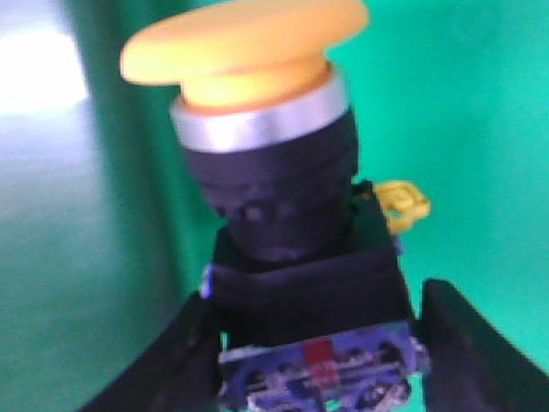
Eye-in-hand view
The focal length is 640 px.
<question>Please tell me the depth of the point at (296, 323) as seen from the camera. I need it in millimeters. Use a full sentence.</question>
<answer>The point at (296, 323) appears at a camera distance of 104 millimeters.</answer>
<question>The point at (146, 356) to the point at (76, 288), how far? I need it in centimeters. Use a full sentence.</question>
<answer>Measured in 3D, the distance from the point at (146, 356) to the point at (76, 288) is 7.8 centimeters.</answer>
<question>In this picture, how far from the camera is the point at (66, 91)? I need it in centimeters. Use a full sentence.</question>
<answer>The point at (66, 91) is at a depth of 15.2 centimeters.</answer>
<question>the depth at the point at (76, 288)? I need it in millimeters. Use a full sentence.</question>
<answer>The point at (76, 288) sits 164 millimeters from the camera.</answer>
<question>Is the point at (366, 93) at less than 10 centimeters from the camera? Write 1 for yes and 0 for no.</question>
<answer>0</answer>
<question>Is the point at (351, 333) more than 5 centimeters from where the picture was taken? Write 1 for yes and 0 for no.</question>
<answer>1</answer>
